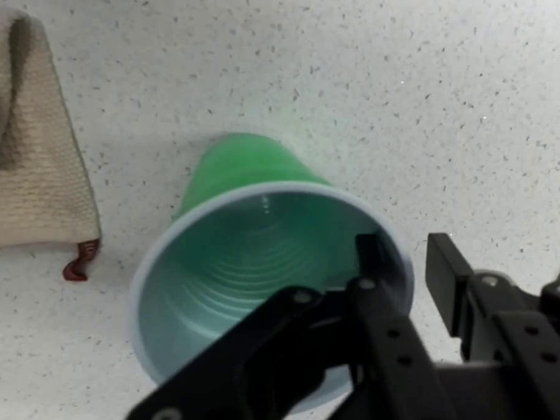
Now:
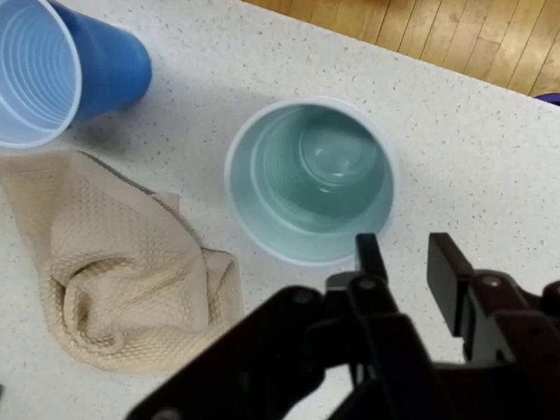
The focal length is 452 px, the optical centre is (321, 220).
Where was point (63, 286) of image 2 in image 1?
out of view
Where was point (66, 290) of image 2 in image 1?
out of view
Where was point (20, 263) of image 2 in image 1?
out of view
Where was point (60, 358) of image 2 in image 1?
out of view
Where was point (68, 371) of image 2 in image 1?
out of view
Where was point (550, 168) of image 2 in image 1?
out of view
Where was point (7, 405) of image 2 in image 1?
out of view
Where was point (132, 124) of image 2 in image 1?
out of view
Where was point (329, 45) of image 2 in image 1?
out of view
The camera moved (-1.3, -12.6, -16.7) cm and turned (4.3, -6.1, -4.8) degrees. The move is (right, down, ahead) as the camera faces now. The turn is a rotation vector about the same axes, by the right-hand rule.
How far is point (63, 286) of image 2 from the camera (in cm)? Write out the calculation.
Same point in image 1: out of view, so can't triangulate
Depth: about 38.4 cm
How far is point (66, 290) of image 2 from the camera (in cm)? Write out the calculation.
Same point in image 1: out of view, so can't triangulate
Depth: about 37.7 cm
